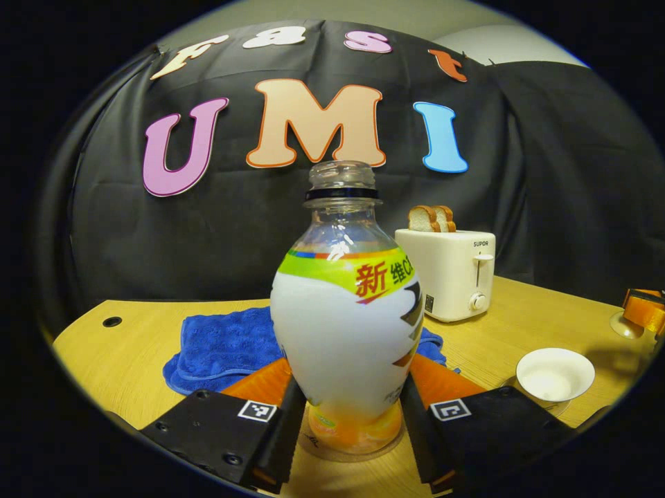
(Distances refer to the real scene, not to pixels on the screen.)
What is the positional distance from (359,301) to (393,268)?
0.018 meters

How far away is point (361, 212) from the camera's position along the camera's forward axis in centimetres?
8.4

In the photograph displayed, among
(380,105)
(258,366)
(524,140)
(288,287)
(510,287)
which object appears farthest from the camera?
(524,140)

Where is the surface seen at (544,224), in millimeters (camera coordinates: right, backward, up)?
(990, -686, 144)

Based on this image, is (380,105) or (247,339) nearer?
(247,339)

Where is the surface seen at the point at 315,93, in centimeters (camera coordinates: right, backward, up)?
(-6.9, -51.8, 53.9)

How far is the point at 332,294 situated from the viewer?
2.70 inches

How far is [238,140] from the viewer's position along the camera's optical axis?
51.1 cm

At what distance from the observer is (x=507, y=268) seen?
78.2 cm

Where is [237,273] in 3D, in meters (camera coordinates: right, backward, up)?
(-0.269, -0.580, -0.076)

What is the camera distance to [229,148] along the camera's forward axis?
512 mm

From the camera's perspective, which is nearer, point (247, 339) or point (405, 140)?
point (247, 339)

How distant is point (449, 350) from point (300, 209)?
1.659 ft

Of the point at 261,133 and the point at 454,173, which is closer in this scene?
the point at 261,133

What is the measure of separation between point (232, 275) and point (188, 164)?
0.395m

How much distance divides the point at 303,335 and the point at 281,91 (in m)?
0.714

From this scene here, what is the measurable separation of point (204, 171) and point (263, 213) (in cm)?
23.3

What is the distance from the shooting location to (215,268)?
22.24 inches

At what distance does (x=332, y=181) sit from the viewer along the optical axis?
3.23 inches

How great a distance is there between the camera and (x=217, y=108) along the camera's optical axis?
1.559ft

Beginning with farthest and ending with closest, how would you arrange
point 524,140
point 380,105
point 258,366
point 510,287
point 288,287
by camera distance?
point 524,140 > point 380,105 > point 510,287 > point 258,366 > point 288,287

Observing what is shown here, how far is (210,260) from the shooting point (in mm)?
559

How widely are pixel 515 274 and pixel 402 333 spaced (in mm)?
1130
